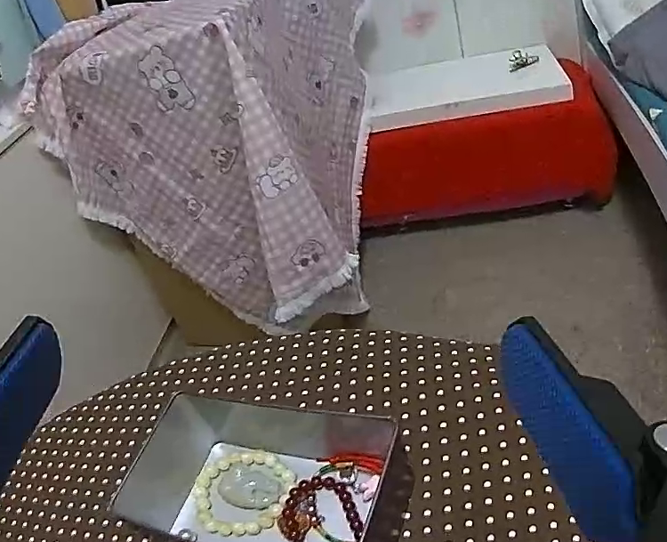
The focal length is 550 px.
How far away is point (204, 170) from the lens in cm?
103.5

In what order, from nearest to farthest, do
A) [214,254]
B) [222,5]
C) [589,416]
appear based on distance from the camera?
[589,416], [222,5], [214,254]

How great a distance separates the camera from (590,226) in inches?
55.39

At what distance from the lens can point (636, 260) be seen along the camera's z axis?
127.4 cm

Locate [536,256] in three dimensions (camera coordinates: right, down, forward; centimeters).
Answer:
(53.7, -2.2, 139.1)

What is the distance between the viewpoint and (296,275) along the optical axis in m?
1.041

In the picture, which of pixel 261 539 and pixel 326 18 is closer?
pixel 261 539

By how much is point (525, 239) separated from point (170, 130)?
97.0 centimetres

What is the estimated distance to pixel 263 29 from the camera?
984 mm

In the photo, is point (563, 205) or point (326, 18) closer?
point (326, 18)

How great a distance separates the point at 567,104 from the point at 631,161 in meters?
0.408

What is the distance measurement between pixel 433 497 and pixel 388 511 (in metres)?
0.051

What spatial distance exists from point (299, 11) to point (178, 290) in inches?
28.74

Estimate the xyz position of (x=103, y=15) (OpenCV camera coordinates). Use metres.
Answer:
(-0.535, -0.584, 1.102)

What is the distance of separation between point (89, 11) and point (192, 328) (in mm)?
852

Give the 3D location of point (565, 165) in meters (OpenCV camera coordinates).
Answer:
(0.618, -0.256, 1.348)

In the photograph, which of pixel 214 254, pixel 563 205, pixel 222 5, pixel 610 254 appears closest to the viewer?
pixel 222 5

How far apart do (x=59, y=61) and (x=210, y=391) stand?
91.9 centimetres

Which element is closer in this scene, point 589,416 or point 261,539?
point 589,416

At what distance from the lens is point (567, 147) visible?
1.313m

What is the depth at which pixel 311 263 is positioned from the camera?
3.413ft

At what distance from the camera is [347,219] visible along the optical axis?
4.326ft

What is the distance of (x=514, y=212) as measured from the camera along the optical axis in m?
1.536
